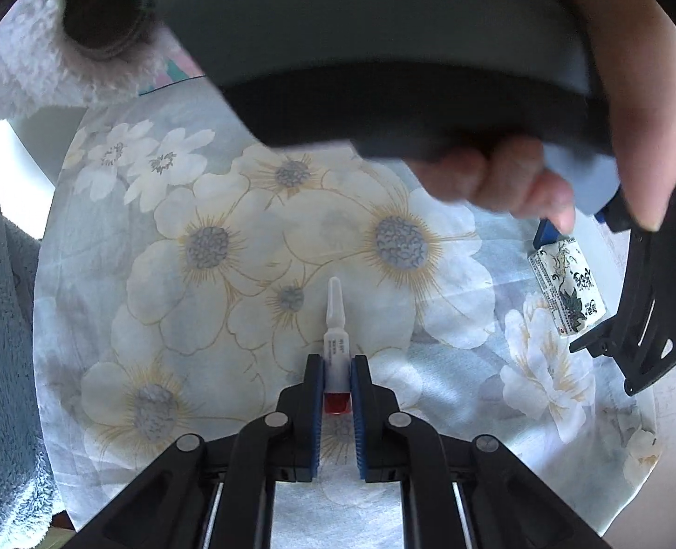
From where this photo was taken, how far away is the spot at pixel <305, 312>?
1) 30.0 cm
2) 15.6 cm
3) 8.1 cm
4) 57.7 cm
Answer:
2
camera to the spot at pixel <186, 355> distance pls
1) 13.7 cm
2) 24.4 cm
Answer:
1
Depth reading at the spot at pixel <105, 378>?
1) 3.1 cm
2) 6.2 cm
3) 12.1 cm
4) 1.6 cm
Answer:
3
